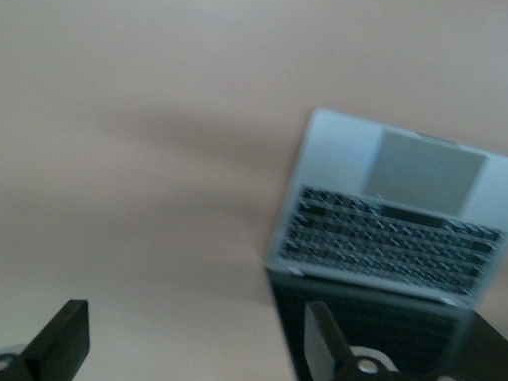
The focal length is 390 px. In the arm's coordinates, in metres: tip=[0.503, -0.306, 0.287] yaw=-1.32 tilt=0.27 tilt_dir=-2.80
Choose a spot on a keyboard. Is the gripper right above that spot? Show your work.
Keyboard: at (337, 230)
Going straight down, the gripper lands at: (205, 132)
Gap right in the picture ~ 0.156 m
Gap up in the picture ~ -0.127 m
Picture right, in the arm's axes = (cos(yaw), sin(yaw)) = (cos(-1.32), sin(-1.32)) = (0.248, -0.969)
Picture up, in the arm's axes = (-sin(yaw), cos(yaw)) = (0.969, 0.248)
Move = gap right * picture right + gap up * picture up = 0.156 * (0.248, -0.969) + (-0.127) * (0.969, 0.248) = (-0.084, -0.183) m
Target = tip + move = (0.503, -0.306) + (-0.084, -0.183) = (0.419, -0.489) m
Length of the move = sqrt((-0.084)**2 + (-0.183)**2) = 0.201 m
Lined up (within 0.02 m)? 0.201 >= 0.02, so no
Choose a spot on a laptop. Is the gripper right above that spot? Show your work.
Laptop: at (392, 209)
Going straight down, the gripper lands at: (205, 132)
Gap right in the picture ~ 0.224 m
Gap up in the picture ~ -0.102 m
Picture right, in the arm's axes = (cos(yaw), sin(yaw)) = (cos(-1.32), sin(-1.32)) = (0.248, -0.969)
Picture up, in the arm's axes = (-sin(yaw), cos(yaw)) = (0.969, 0.248)
Move = gap right * picture right + gap up * picture up = 0.224 * (0.248, -0.969) + (-0.102) * (0.969, 0.248) = (-0.043, -0.242) m
Target = tip + move = (0.503, -0.306) + (-0.043, -0.242) = (0.460, -0.548) m
Length of the move = sqrt((-0.043)**2 + (-0.242)**2) = 0.246 m
Lined up (within 0.02 m)? 0.246 >= 0.02, so no
